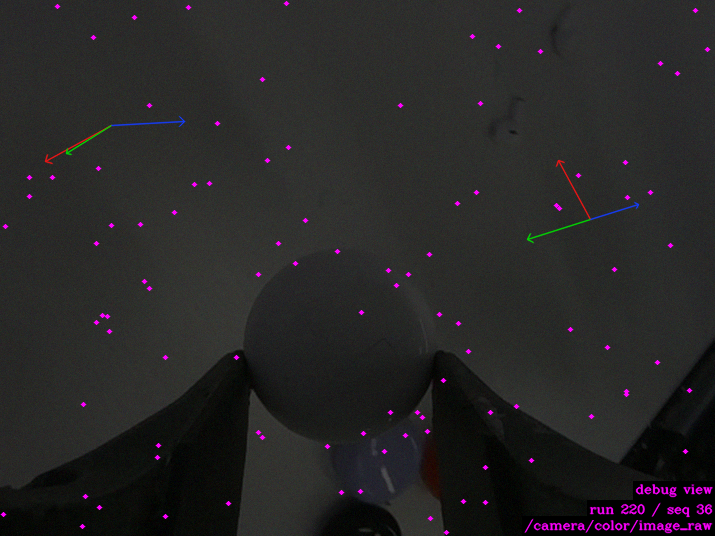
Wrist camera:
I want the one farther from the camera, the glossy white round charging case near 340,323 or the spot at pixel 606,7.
spot at pixel 606,7
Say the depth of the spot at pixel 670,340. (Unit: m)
0.46
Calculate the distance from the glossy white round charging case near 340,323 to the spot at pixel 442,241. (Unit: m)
0.19
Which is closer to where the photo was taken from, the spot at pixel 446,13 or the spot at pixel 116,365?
spot at pixel 116,365
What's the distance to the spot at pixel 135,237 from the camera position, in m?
0.23
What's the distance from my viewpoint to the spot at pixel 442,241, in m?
0.32
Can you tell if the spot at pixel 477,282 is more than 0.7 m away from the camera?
no
